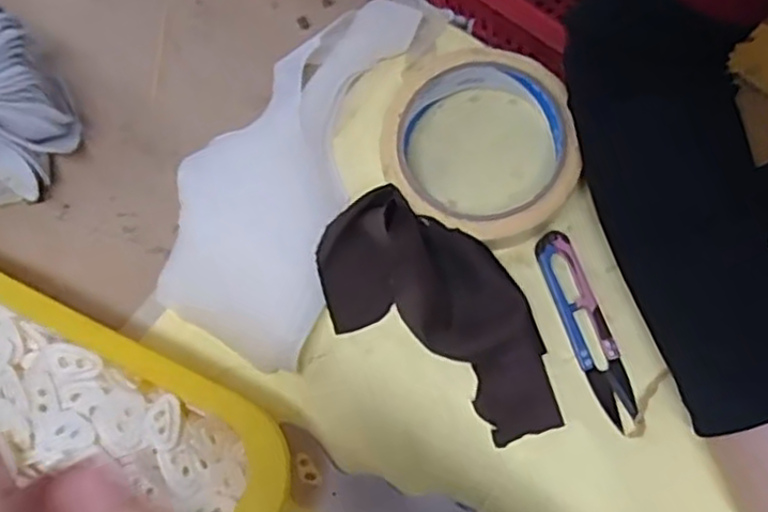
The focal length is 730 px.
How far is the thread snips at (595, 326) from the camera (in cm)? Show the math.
Edge pixels: (539, 238), (624, 433)
True span ≈ 10.3 cm
Apparent span = √((624 − 539)² + (433 − 238)²) = 213 px
Distance from the camera = focal length × true span ÷ apparent span = 730 × 10.3 ÷ 213 = 35.3 cm
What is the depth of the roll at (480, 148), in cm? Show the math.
Edge pixels: (380, 148), (579, 148)
True span ≈ 9.9 cm
Apparent span = 579 − 380 = 199 px
Distance from the camera = focal length × true span ÷ apparent span = 730 × 9.9 ÷ 199 = 36.3 cm
